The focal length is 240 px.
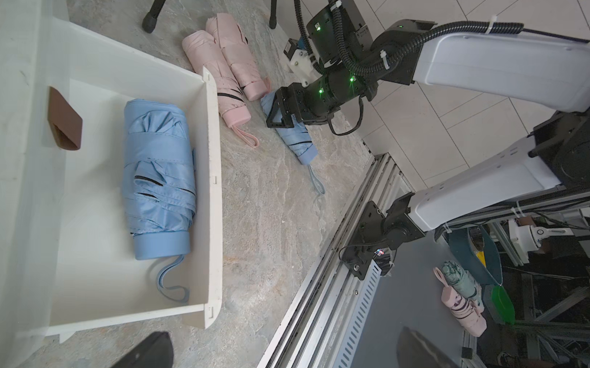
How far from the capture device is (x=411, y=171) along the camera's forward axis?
78.3cm

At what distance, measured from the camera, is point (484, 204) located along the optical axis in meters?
0.396

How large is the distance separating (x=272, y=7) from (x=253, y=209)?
1.474 ft

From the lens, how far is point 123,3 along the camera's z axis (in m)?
0.411

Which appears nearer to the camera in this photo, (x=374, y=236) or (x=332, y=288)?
(x=332, y=288)

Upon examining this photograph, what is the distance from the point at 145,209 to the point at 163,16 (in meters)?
0.382

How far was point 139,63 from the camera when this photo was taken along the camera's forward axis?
0.887 ft

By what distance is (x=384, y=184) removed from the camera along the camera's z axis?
0.710 meters

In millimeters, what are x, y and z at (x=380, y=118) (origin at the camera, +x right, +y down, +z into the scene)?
(248, -174, 730)

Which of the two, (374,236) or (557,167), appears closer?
(557,167)

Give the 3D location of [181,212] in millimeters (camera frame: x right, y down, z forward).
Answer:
(-128, 31, 266)

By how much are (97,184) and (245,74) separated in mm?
329

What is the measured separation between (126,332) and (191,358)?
0.090 meters

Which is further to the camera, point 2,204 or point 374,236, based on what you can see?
point 374,236

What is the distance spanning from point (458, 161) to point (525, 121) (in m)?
0.153

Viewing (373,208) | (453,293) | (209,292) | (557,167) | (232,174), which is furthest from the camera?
(453,293)

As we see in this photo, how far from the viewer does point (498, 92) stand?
0.314m

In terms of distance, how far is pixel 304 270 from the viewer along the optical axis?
0.471 metres

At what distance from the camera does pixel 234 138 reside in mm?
464

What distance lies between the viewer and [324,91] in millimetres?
437

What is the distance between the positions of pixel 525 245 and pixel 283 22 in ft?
4.483

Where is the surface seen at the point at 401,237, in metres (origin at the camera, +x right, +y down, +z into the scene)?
(0.218, 0.105, 0.504)

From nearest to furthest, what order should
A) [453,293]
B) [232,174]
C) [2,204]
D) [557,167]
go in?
[2,204] → [557,167] → [232,174] → [453,293]
